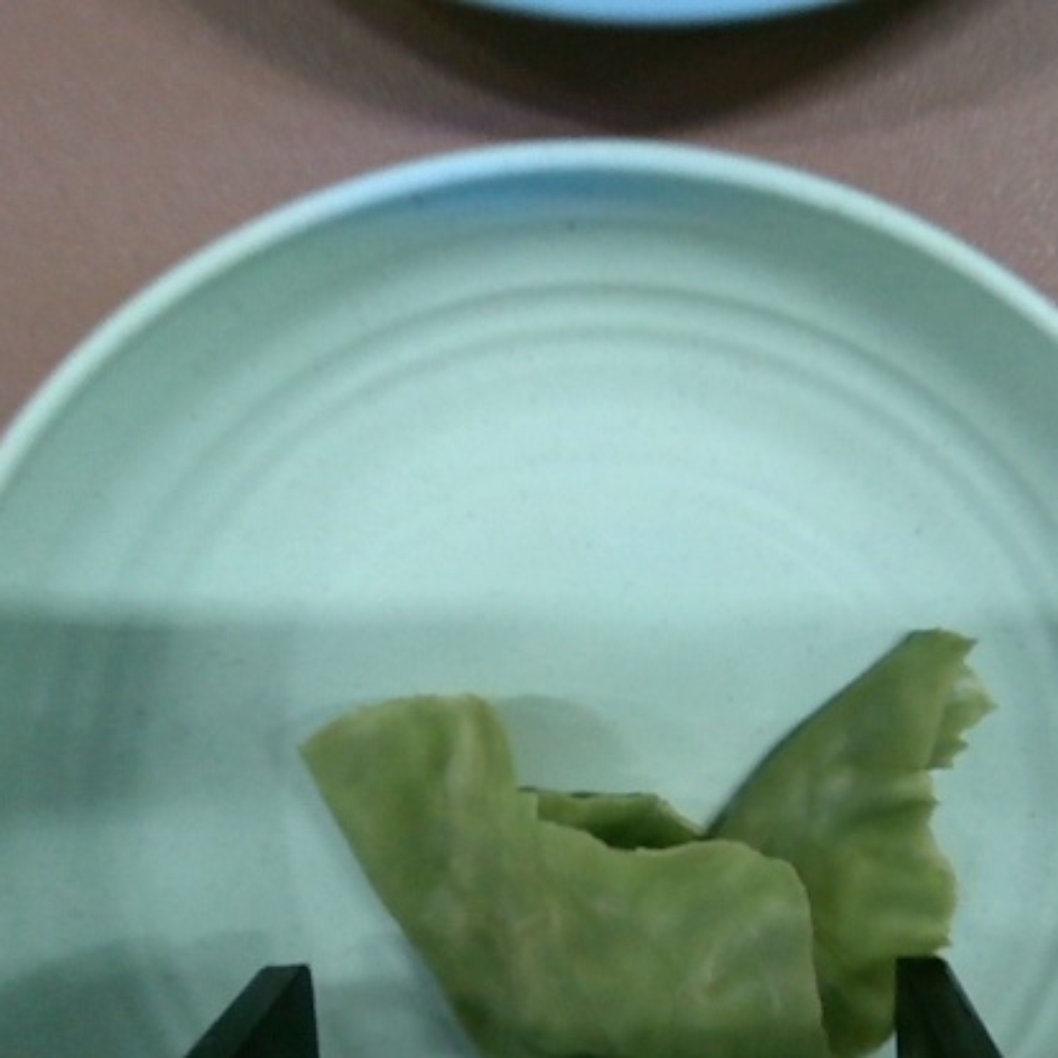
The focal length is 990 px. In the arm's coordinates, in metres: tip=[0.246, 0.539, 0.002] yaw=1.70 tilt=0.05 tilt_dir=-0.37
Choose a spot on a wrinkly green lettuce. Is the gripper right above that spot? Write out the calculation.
Wrinkly green lettuce: at (671, 987)
Where the gripper would land: (609, 974)
Gap right in the picture ≈ 0.011 m
Gap up in the picture ≈ 0.018 m
Picture right, in the arm's axes = (cos(yaw), sin(yaw)) = (cos(1.70), sin(1.70)) = (-0.129, 0.992)
Picture up, in the arm's axes = (-sin(yaw), cos(yaw)) = (-0.992, -0.129)
Move = gap right × picture right + gap up × picture up = 0.011 × (-0.129, 0.992) + 0.018 × (-0.992, -0.129) = (-0.019, 0.009) m
Goal = tip + move = (0.246, 0.539) + (-0.019, 0.009) = (0.227, 0.548) m
Length of the move = √((-0.019)² + 0.009²) = 0.021 m
Lined up (within 0.02 m)? 0.021 ≥ 0.02, so no
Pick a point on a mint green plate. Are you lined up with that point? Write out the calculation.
Mint green plate: at (613, 439)
Where the gripper would land: (609, 974)
Gap right in the picture ≈ 0.003 m
Gap up in the picture ≈ 0.087 m
Picture right, in the arm's axes = (cos(yaw), sin(yaw)) = (cos(1.70), sin(1.70)) = (-0.129, 0.992)
Picture up, in the arm's axes = (-sin(yaw), cos(yaw)) = (-0.992, -0.129)
Move = gap right × picture right + gap up × picture up = 0.003 × (-0.129, 0.992) + 0.087 × (-0.992, -0.129) = (-0.087, -0.008) m
Goal = tip + move = (0.246, 0.539) + (-0.087, -0.008) = (0.159, 0.531) m
Length of the move = √((-0.087)² + (-0.008)²) = 0.087 m
Lined up (within 0.02 m)? 0.087 ≥ 0.02, so no
